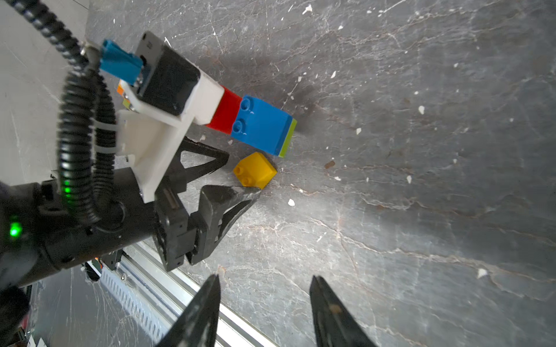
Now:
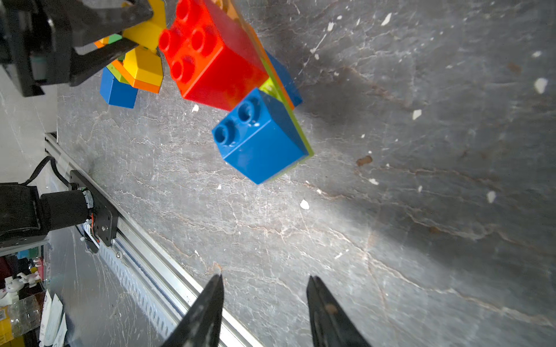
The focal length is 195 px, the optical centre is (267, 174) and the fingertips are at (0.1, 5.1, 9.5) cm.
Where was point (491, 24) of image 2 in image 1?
[390, 77]
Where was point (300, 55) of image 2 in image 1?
[281, 97]
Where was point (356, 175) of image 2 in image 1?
[325, 175]
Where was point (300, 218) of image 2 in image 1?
[288, 214]
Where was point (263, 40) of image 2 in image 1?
[254, 87]
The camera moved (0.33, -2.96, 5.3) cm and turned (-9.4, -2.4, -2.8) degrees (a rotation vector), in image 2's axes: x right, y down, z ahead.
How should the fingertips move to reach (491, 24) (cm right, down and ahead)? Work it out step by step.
Same point in image 1: (390, 77)
Lens distortion: small
Without the rotation = (390, 77) rotated by (9.4, 2.4, 2.8) degrees = (422, 37)
Shift in x = 422 - 491 = -69 px
Pixels from centre = 422 - 267 = 155 px
Depth = (focal length * move right - pixels from centre * move ahead) / shift = (195 * 0.33 - 155 * 5.3) / (-69) = (64.35 - 821.5) / (-69) = -757.15 / (-69) = 11.0 cm
Right of the camera: about 12.6 cm
Down from the camera: about -7.9 cm
Offset = (right, down, depth) - fingertips = (12.6, -7.9, 11.0) - (0.1, 5.1, 9.5) = (12.5, -13.0, 1.5) cm
Between the fingers? no
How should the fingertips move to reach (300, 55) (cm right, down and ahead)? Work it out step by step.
Same point in image 1: (281, 97)
Lens distortion: small
Without the rotation = (281, 97) rotated by (9.4, 2.4, 2.8) degrees = (296, 58)
Shift in x = 296 - 300 = -4 px, too small to triangulate
Depth: about 16.1 cm
Right of the camera: about 2.7 cm
Down from the camera: about -9.1 cm
Offset = (right, down, depth) - fingertips = (2.7, -9.1, 16.1) - (0.1, 5.1, 9.5) = (2.6, -14.2, 6.6) cm
Between the fingers? no
